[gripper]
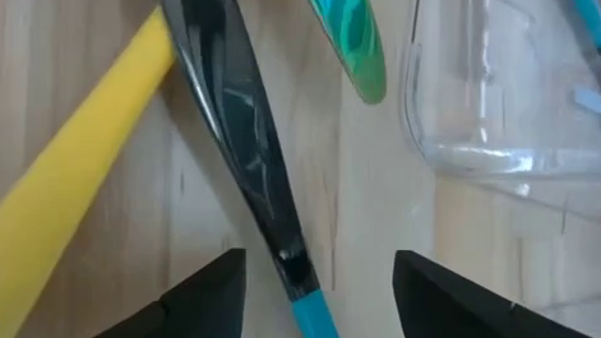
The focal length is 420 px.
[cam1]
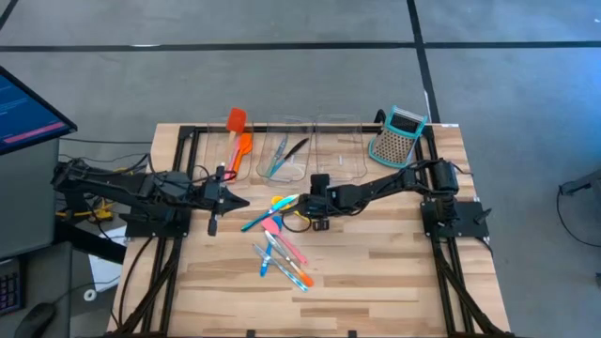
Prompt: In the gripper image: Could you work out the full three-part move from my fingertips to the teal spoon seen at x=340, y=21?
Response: 0.2 inches to the right / 2.4 inches up / 1.1 inches forward

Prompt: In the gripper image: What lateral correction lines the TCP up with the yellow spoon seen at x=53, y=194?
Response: 2.4 inches to the left

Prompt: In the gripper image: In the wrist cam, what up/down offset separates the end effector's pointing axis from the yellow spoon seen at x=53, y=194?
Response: 1.0 inches up

